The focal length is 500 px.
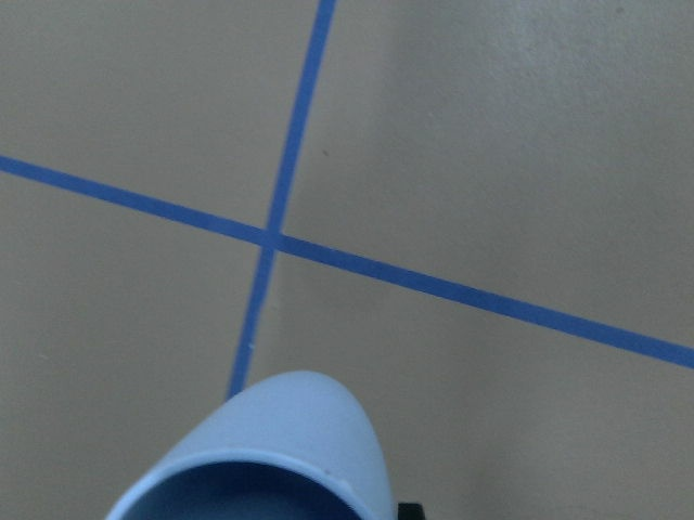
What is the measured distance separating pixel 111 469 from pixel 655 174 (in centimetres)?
36.3

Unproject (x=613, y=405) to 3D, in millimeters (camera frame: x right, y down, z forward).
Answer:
(140, 78, 263)

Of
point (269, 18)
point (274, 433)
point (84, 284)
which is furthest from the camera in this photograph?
point (84, 284)

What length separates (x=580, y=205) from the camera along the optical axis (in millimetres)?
263

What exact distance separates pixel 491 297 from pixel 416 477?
0.11m

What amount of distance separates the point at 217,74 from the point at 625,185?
0.23 metres

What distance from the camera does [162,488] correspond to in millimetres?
131

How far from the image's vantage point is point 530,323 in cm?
26.9

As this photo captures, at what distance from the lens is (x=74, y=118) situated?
31.4 cm

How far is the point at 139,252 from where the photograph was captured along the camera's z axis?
30.9 cm

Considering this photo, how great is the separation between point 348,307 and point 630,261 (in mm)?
151

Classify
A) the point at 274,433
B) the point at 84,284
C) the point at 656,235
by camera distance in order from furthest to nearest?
the point at 84,284 > the point at 656,235 > the point at 274,433

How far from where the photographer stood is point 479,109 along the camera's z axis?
0.888 ft

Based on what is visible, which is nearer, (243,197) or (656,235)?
(656,235)

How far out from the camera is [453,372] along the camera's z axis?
27.7 cm

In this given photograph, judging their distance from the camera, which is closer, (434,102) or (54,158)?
(434,102)

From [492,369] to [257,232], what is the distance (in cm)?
15.4

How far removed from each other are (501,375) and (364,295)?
8.6 centimetres

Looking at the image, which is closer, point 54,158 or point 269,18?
point 269,18

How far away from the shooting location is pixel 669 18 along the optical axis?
0.25 m

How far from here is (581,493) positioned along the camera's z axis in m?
0.27

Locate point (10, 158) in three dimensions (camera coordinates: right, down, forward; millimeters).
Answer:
(-218, -65, 323)

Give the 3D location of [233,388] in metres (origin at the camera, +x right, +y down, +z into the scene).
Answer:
(-0.068, 0.078, 0.299)
